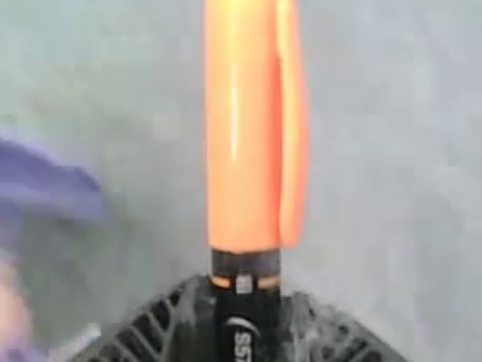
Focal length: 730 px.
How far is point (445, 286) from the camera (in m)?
0.341
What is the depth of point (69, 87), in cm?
38.2
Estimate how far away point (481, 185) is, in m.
0.378
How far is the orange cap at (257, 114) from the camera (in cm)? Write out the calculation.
True size ≈ 1.6 cm
Edge pixels: (205, 114), (306, 114)
Size in the image = 306 - 205 = 101 px
Depth = focal length × true size / size in the image = 730 × 1.6 / 101 = 11.6 cm
